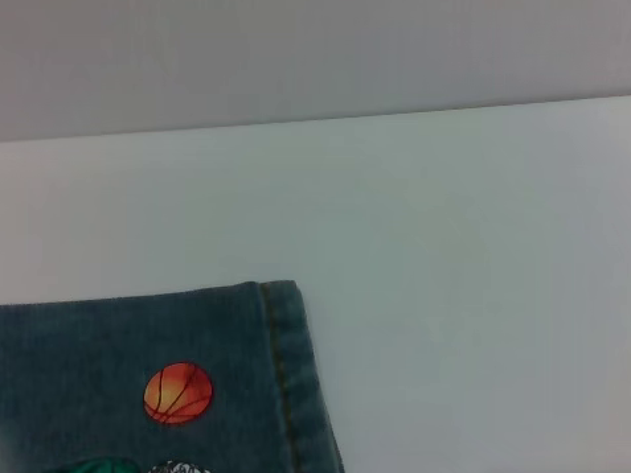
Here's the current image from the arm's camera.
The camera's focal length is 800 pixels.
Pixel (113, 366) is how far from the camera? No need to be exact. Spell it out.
Thirteen inches
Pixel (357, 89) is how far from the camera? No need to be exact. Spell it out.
Seventeen inches
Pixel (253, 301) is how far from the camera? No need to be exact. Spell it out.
Fourteen inches
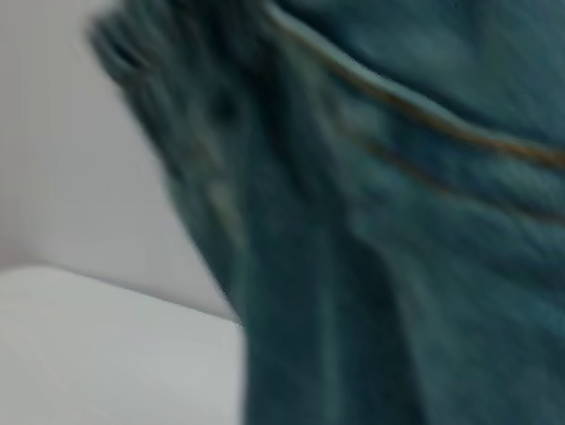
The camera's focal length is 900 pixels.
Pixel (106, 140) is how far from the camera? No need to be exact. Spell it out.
Twenty-five inches
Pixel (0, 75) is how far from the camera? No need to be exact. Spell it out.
Twenty-six inches
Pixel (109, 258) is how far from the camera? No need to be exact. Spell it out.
Twenty-six inches
